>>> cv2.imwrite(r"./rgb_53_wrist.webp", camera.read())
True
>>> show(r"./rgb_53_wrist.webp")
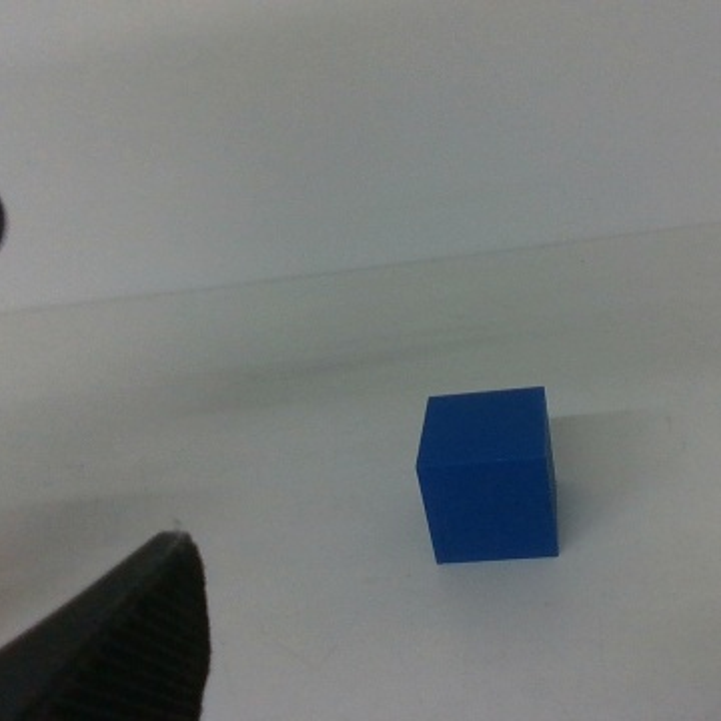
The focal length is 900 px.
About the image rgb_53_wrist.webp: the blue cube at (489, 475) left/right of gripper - Right.
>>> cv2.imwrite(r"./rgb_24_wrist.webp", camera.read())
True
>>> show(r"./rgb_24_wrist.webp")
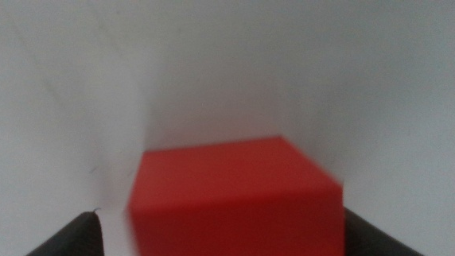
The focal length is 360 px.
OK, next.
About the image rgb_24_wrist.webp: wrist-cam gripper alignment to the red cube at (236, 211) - 0.2 in to the right / 0.8 in up.
